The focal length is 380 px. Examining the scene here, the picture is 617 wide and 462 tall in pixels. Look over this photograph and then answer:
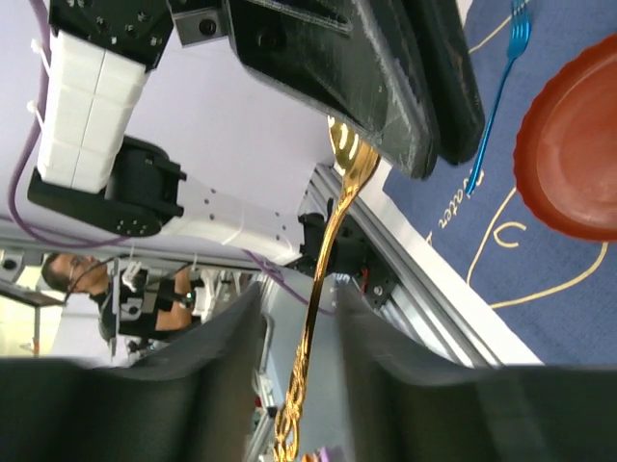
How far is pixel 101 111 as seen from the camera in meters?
0.270

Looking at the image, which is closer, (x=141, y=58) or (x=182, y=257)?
(x=141, y=58)

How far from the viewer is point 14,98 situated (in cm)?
59.4

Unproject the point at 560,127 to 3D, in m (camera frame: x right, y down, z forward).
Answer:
(0.239, -0.101, 0.353)

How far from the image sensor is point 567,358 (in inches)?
12.84

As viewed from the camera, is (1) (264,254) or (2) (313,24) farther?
(1) (264,254)

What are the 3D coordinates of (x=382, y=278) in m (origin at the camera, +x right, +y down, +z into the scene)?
(0.112, 0.068, 0.576)

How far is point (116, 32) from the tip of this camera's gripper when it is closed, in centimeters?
18.0

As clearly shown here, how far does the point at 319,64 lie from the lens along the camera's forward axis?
0.107 m

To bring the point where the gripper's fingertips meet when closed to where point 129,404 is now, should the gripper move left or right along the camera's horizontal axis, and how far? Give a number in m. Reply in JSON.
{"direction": "left", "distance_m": 0.017}

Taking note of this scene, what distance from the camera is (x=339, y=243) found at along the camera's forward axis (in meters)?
0.601

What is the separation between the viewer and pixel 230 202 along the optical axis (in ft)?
1.546

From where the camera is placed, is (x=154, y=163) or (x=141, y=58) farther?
(x=154, y=163)

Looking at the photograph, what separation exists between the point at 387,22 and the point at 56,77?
25.1 centimetres

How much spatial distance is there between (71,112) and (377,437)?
29.6 cm

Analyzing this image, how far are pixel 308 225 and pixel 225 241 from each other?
0.131 metres

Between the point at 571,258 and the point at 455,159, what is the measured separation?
0.323 m

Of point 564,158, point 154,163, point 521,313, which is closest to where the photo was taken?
point 564,158

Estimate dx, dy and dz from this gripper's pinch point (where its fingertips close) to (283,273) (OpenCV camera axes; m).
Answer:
(-0.056, 0.076, 0.772)

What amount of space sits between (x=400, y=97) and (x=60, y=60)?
241mm

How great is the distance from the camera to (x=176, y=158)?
77.7cm

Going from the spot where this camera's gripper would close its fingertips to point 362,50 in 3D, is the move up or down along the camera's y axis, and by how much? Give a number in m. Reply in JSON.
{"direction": "up", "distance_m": 0.062}

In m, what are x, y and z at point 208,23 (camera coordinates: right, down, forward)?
(-0.033, -0.070, 0.125)

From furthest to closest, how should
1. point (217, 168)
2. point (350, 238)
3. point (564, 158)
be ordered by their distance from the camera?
point (217, 168) > point (350, 238) > point (564, 158)

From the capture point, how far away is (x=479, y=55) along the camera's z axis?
46.2 cm

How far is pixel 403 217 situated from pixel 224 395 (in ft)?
1.677

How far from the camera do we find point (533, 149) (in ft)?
1.212
